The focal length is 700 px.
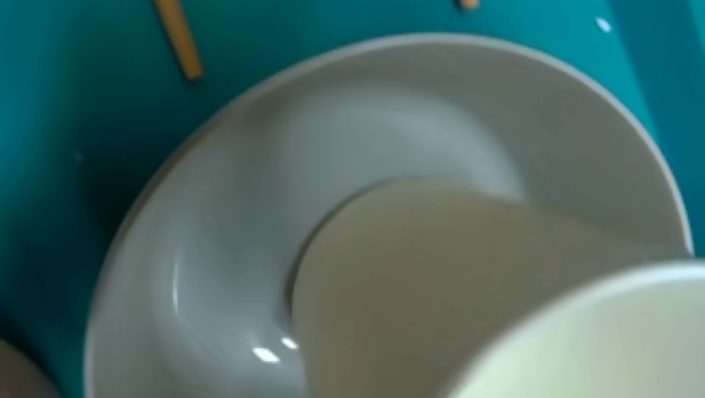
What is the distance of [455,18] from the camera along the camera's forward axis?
16.8cm

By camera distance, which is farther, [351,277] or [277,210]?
[277,210]

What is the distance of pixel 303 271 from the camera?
162 millimetres

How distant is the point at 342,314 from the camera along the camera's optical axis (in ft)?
0.423

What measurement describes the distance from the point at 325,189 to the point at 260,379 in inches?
2.00

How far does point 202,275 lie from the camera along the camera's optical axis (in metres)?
0.159

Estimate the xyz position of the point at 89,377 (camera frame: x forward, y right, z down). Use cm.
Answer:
(11.7, -4.5, 3.1)

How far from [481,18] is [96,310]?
0.110 m

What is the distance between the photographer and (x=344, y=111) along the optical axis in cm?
15.9

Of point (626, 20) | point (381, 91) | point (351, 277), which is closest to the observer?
point (351, 277)

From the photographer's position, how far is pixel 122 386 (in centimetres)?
13.2

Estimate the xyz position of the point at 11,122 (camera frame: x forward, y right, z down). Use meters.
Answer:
(0.147, -0.074, -0.017)

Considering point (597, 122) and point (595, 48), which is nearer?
point (597, 122)

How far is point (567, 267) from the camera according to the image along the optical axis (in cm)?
9.6

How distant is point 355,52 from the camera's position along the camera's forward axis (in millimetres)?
118

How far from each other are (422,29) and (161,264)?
0.081 m

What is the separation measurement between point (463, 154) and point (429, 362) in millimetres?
83

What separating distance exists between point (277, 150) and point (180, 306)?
0.137 feet

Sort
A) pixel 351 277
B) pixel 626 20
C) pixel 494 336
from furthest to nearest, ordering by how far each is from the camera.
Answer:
pixel 626 20
pixel 351 277
pixel 494 336

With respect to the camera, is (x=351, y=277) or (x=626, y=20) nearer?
(x=351, y=277)

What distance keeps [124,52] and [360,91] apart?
52 millimetres

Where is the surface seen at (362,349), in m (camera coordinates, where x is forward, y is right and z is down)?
(0.114, 0.001, 0.024)

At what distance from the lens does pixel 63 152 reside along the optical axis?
5.98 inches
